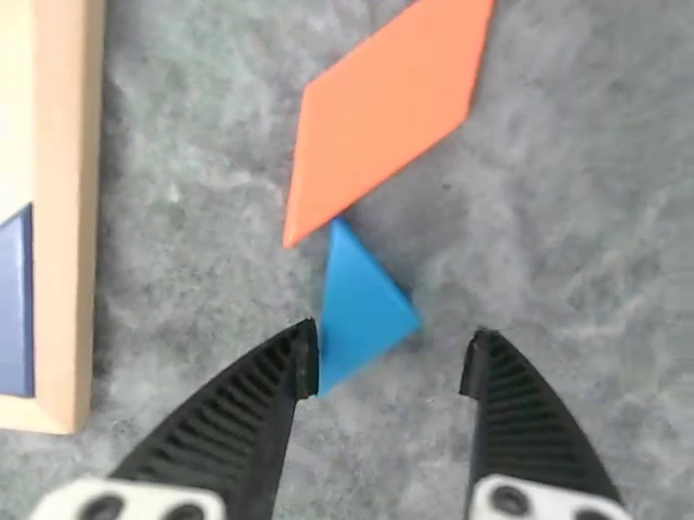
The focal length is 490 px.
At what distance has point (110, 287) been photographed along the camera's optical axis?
12.1 centimetres

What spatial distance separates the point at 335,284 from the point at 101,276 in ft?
0.188

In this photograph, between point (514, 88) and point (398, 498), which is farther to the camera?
point (398, 498)

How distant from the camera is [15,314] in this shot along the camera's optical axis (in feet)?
0.364

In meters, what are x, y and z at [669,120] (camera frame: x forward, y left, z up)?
(0.117, -0.074, 0.033)

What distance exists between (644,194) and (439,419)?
0.261ft

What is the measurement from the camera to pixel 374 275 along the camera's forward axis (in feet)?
0.379

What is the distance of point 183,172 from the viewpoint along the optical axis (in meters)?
0.113

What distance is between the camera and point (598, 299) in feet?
0.424

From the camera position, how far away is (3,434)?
0.131 m

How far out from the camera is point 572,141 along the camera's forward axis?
117mm

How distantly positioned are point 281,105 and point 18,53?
0.056 m

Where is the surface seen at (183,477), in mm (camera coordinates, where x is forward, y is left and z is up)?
(78, 28, -35)

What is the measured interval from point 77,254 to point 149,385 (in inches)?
1.58

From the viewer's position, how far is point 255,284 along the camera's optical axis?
0.123m

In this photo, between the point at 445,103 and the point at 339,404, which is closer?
the point at 445,103

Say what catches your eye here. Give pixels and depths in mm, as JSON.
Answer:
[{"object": "light blue triangle", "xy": [363, 309], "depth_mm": 119}, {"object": "orange parallelogram", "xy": [385, 103], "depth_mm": 103}]
